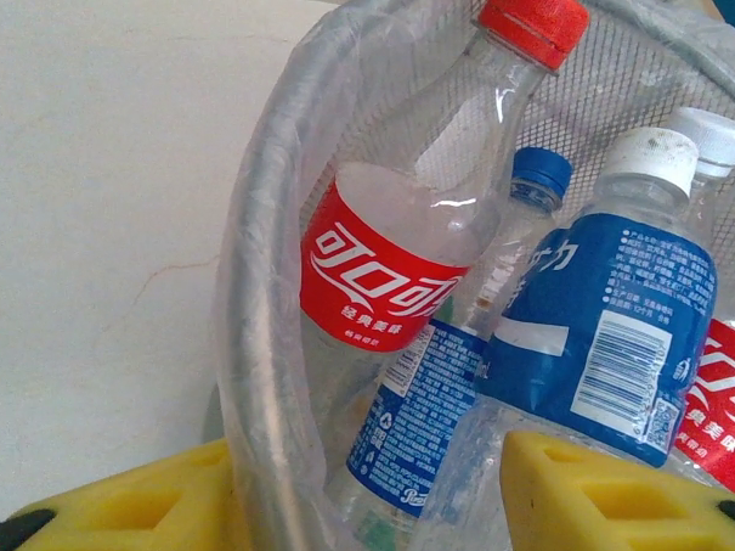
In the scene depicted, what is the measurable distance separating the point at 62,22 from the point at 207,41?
0.11m

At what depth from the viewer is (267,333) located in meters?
0.08

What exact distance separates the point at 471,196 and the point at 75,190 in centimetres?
30.8

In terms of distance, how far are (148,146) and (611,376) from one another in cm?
36.6

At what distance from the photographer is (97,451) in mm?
291

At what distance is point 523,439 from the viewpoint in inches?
3.31

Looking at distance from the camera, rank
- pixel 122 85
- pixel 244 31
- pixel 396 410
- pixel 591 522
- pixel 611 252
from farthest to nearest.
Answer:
pixel 244 31
pixel 122 85
pixel 396 410
pixel 611 252
pixel 591 522

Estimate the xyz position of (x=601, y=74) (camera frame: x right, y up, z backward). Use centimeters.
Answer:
(10.0, 8.5, -20.0)

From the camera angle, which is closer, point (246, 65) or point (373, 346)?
point (373, 346)

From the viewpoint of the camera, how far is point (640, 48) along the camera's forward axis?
18.8 cm

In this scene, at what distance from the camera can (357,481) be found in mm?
191

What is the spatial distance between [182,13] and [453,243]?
0.41 metres

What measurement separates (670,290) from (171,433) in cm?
29.3

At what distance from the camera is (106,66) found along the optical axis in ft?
1.28

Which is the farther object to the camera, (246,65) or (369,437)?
(246,65)

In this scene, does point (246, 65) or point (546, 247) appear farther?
point (246, 65)

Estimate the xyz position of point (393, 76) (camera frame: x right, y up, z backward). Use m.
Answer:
(0.008, 0.060, -0.144)

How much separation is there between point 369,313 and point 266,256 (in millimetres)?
86

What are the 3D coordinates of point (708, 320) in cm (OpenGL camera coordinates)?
(11.3, -1.5, -15.4)

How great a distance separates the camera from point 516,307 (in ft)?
0.56

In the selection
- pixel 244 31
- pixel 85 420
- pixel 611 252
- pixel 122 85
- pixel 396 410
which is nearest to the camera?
pixel 611 252

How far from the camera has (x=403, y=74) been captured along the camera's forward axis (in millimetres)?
146

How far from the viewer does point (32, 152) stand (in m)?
0.34
